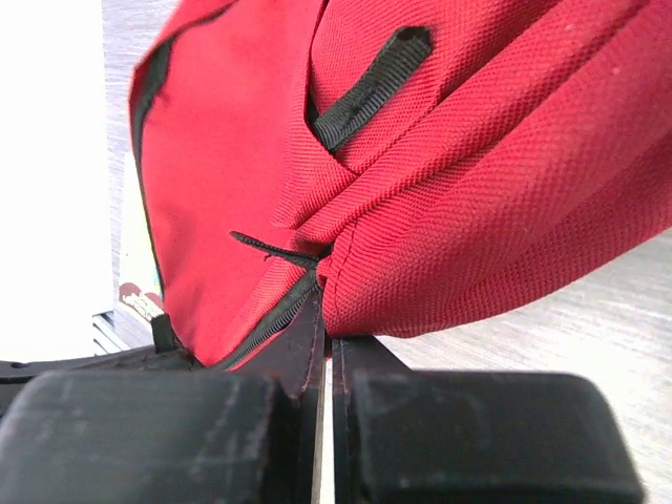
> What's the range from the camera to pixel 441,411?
From the look of it, pixel 441,411 is 33 millimeters from the camera.
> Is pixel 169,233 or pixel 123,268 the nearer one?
When pixel 169,233 and pixel 123,268 are compared by distance to the camera, the closer is pixel 169,233.
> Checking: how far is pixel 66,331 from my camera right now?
The range from the camera to pixel 66,331 is 635 millimeters.
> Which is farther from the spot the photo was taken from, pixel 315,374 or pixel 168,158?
Comparing how far pixel 315,374 and pixel 168,158 are from the camera, the farther is pixel 168,158.
